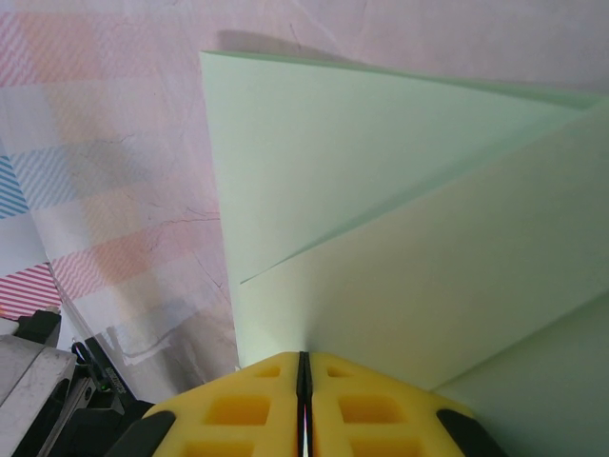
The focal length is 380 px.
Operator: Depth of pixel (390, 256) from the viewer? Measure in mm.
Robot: 64
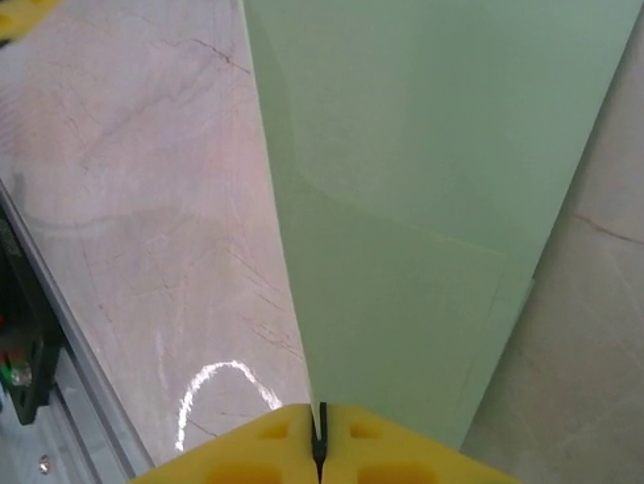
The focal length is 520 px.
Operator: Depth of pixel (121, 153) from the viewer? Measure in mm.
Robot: 223
